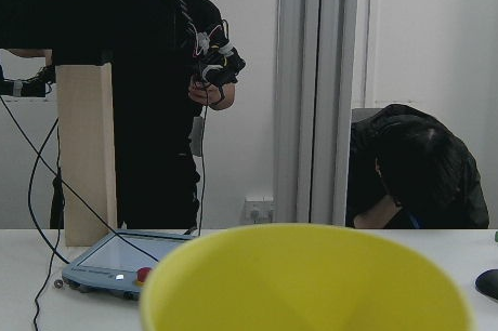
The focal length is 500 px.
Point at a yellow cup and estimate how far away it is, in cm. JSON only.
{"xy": [276, 294], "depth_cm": 14.8}
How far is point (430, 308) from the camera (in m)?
0.119
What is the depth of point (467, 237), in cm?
117.1
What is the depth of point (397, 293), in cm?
13.1
